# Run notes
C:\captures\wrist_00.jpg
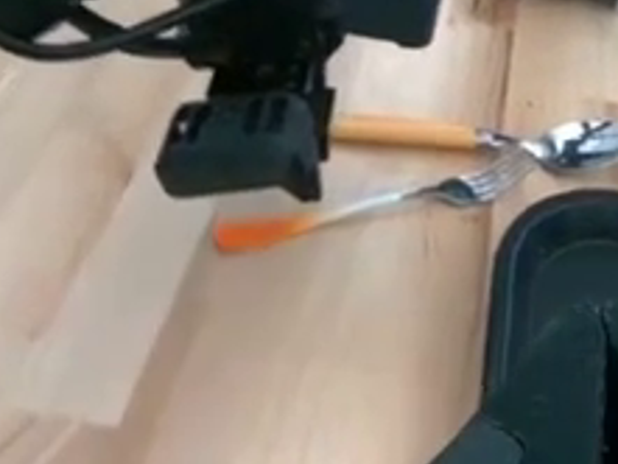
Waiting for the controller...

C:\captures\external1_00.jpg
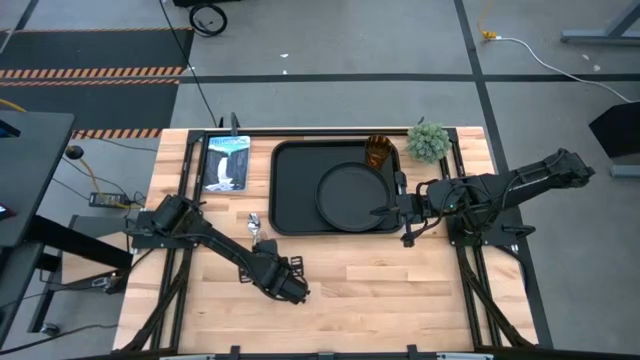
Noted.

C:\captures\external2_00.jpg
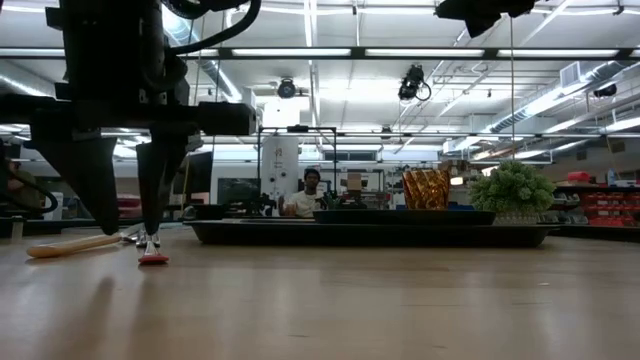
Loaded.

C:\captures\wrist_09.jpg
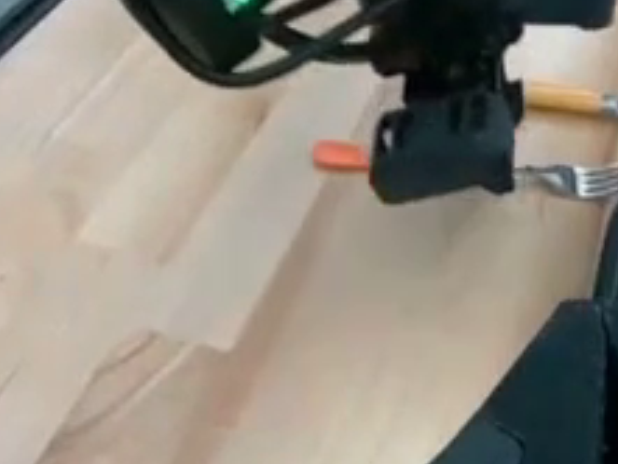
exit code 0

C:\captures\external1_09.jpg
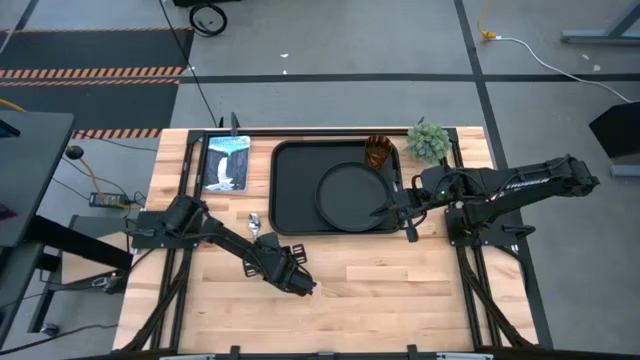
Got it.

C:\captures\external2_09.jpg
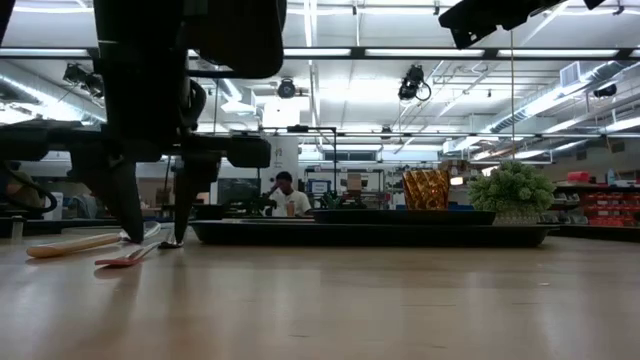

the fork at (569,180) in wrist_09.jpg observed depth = 18.6 inches
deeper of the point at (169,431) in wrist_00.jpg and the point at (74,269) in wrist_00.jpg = The point at (74,269) in wrist_00.jpg
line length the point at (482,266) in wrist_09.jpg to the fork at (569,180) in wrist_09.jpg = 3.2 inches
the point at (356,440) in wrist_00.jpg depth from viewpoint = 15.7 inches
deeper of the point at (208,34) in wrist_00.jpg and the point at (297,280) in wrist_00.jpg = The point at (297,280) in wrist_00.jpg
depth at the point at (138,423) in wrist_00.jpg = 15.9 inches
